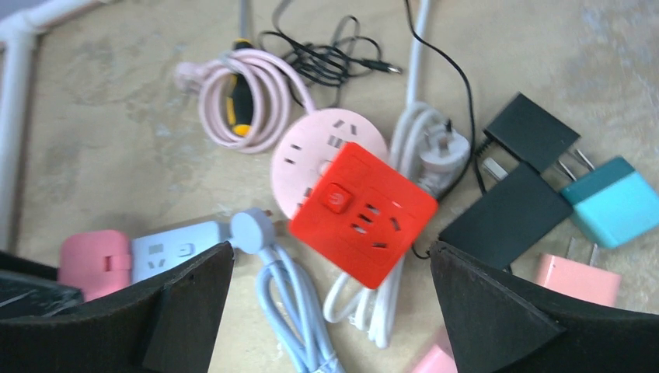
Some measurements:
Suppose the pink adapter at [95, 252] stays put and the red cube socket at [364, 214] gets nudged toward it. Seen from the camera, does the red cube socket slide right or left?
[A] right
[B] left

[B]

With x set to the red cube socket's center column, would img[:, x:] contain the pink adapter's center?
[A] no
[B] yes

[A]

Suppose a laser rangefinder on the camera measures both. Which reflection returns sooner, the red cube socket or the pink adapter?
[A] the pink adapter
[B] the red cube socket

[B]

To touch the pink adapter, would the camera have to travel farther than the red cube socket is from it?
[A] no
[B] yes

[B]

